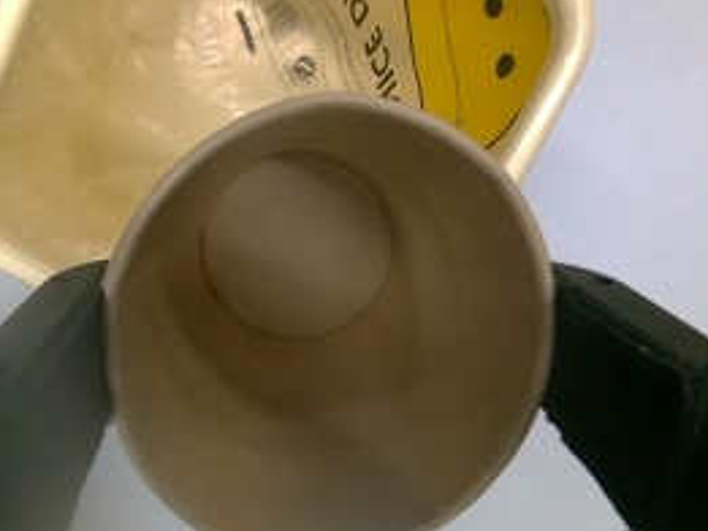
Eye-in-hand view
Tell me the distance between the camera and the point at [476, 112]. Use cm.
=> 21.4
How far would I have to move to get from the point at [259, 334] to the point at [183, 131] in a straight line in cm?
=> 15.9
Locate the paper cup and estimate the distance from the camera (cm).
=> [313, 383], 16.6 centimetres
